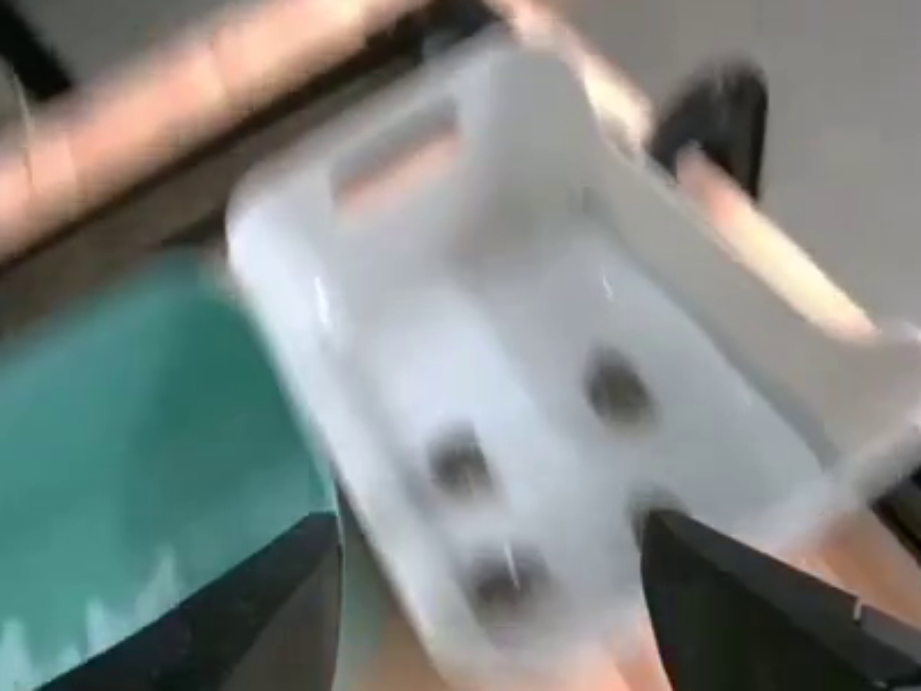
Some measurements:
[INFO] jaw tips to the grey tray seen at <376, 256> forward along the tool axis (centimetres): 21
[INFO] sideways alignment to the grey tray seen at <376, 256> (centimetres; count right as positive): -3
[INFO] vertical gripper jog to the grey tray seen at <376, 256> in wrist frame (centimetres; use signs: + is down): -1
